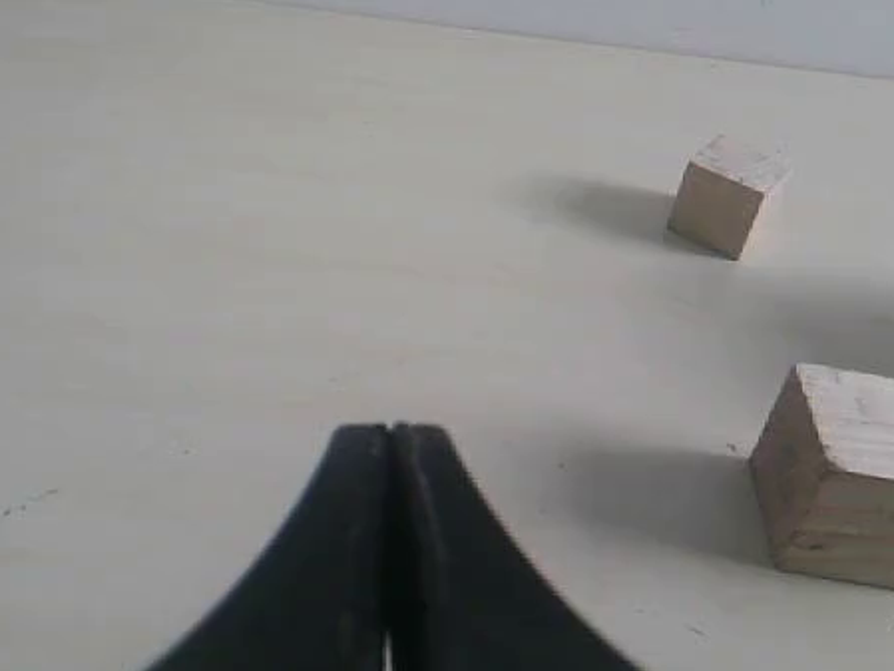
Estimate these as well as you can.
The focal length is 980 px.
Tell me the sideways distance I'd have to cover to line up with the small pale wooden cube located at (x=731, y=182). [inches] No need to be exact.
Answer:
Roughly 6 in right for the small pale wooden cube located at (x=731, y=182).
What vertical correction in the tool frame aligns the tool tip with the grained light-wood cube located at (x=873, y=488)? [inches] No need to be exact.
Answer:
The up/down move of the end effector in its own frame that lines it up with the grained light-wood cube located at (x=873, y=488) is 4 in down.
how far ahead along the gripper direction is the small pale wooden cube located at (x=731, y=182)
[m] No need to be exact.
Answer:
The small pale wooden cube located at (x=731, y=182): 0.34 m.
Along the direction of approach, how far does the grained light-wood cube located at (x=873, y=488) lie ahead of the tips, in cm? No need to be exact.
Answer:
Still 16 cm.
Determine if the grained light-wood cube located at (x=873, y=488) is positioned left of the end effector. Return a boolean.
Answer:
False
